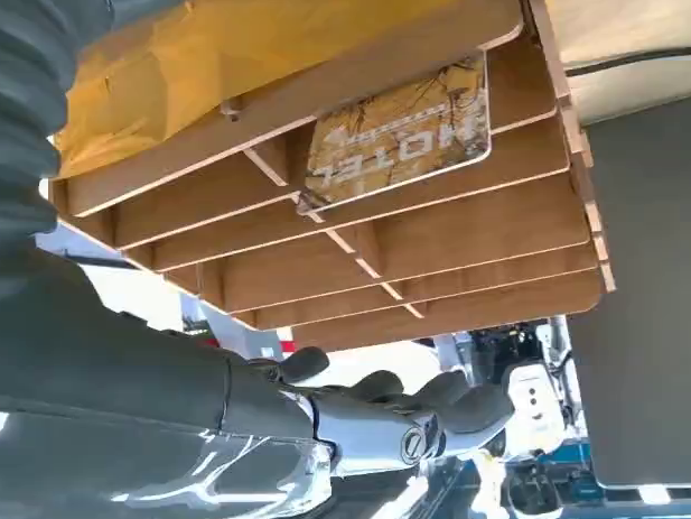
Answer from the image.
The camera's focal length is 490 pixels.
Q: What's the straight distance from the spot at [162, 57] over to the card @ [403, 133]? Tell me briefly.
A: Somewhere around 11.3 centimetres.
Q: What's the straight distance from the spot at [292, 161] over to the spot at [139, 84]? Tell me briefly.
A: Somewhere around 6.8 centimetres.
Q: What's the straight distance from the spot at [649, 185] over to the spot at [130, 99]? Tell me briefly.
A: Somewhere around 29.3 centimetres.
Q: What's the straight distance from the spot at [637, 25] over to the spot at [632, 117]? Tell me briefly.
A: Somewhere around 8.9 centimetres.
Q: How far off is the card @ [403, 133] from whoever took this picture? Tell me briefly.
A: Roughly 12.5 centimetres.
Q: What's the depth of the spot at [139, 84] in this frame? Tell me briefly.
A: That's 19.5 centimetres.
Q: How far is the spot at [649, 185] from where the picture was taken? Tell me briefly.
A: It's about 29.2 centimetres away.
